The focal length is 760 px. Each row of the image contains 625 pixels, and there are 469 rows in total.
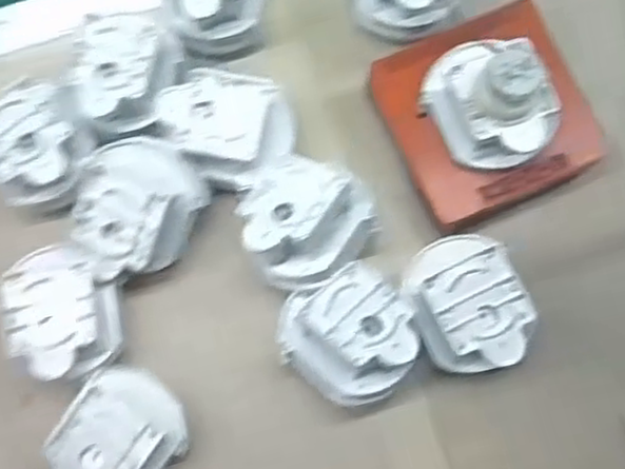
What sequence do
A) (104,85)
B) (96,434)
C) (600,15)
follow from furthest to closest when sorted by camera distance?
(600,15)
(104,85)
(96,434)

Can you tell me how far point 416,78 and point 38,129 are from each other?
204mm

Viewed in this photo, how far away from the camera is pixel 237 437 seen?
410mm

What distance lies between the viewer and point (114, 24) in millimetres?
409

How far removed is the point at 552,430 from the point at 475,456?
4.4 centimetres

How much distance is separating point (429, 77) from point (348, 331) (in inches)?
5.73

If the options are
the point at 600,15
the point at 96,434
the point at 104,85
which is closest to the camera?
the point at 96,434

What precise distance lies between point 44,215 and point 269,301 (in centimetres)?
13.3

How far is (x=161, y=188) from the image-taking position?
39.1cm

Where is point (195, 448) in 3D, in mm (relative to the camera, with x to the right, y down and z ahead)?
(-64, 116, 408)

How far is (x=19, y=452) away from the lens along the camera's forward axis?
0.414 meters

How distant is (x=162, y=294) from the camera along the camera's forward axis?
0.427 metres

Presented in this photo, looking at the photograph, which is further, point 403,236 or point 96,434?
point 403,236

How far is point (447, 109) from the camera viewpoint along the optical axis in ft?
1.356

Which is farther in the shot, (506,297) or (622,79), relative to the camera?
(622,79)

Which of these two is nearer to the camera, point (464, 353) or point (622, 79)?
point (464, 353)

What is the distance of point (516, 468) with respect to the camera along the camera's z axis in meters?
0.416

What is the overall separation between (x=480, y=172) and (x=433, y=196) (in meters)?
0.027

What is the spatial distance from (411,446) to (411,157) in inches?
6.20

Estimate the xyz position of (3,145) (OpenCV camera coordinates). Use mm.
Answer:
(-162, -47, 396)

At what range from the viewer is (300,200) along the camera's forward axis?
38.8 cm

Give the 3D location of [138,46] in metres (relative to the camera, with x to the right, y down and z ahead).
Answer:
(-0.092, -0.099, 0.406)

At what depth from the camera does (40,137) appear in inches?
15.53
